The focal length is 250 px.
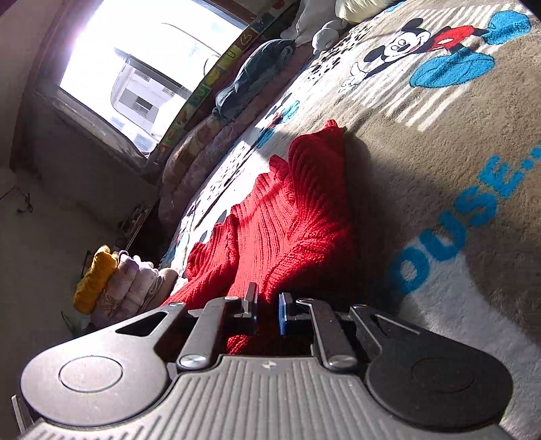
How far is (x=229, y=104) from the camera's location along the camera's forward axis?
3.991ft

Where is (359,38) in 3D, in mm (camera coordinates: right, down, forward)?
(269, -549, 542)

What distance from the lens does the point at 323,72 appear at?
0.615 m

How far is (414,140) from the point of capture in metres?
0.191

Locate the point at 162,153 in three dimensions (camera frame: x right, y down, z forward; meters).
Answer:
(-0.801, -0.570, 1.754)

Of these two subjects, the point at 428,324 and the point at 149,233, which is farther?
the point at 149,233

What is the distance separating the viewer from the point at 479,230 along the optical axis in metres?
0.107

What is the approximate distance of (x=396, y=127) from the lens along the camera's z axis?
0.734 feet

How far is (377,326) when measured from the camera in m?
0.071

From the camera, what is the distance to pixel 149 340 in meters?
0.062

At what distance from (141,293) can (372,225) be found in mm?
605

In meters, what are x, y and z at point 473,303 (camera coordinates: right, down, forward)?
(0.107, 0.039, 0.093)

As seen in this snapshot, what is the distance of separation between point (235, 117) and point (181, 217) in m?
0.644

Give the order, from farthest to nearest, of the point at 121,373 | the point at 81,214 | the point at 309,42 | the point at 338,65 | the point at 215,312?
the point at 81,214 → the point at 309,42 → the point at 338,65 → the point at 215,312 → the point at 121,373

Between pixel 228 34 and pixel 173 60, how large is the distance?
1.505 ft

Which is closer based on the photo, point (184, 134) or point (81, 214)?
point (184, 134)

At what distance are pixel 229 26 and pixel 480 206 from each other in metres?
1.967

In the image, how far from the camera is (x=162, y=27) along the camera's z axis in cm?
131.5

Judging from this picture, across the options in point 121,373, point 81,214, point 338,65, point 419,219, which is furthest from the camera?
point 81,214

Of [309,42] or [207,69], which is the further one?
[207,69]

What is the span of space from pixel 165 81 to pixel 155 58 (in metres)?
0.218

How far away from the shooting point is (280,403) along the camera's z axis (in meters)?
0.043

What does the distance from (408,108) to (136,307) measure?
701mm
